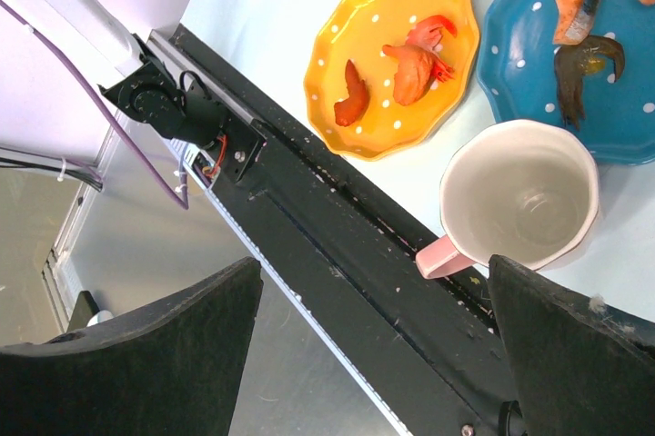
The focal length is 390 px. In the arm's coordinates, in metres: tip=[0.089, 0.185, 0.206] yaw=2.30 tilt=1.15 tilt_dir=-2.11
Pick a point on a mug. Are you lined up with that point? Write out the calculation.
Mug: at (518, 190)
Going straight down, the gripper lands at: (513, 277)
Offset right in the picture: about 0.016 m
Offset up in the picture: about 0.061 m
Picture right, in the arm's axes = (cos(yaw), sin(yaw)) = (cos(2.30), sin(2.30)) = (-0.666, 0.746)
Picture up, in the arm's axes = (-sin(yaw), cos(yaw)) = (-0.746, -0.666)
Move = offset right * picture right + offset up * picture up = 0.016 * (-0.666, 0.746) + 0.061 * (-0.746, -0.666) = (-0.056, -0.029) m
Goal = tip + move = (0.089, 0.185) + (-0.056, -0.029) = (0.033, 0.156) m
Distance to move = sqrt((-0.056)^2 + (-0.029)^2) = 0.063 m
Lined up (within 0.02 m)? 0.063 >= 0.02, so no
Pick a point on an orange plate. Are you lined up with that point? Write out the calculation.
Orange plate: at (370, 23)
Going straight down, the gripper lands at: (513, 277)
Offset right in the picture: about -0.128 m
Offset up in the picture: about 0.267 m
Picture right, in the arm's axes = (cos(yaw), sin(yaw)) = (cos(2.30), sin(2.30)) = (-0.666, 0.746)
Picture up, in the arm's axes = (-sin(yaw), cos(yaw)) = (-0.746, -0.666)
Move = offset right * picture right + offset up * picture up = -0.128 * (-0.666, 0.746) + 0.267 * (-0.746, -0.666) = (-0.114, -0.273) m
Goal = tip + move = (0.089, 0.185) + (-0.114, -0.273) = (-0.025, -0.088) m
Distance to move = sqrt((-0.114)^2 + (-0.273)^2) = 0.296 m
Lined up (within 0.02 m)? 0.296 >= 0.02, so no
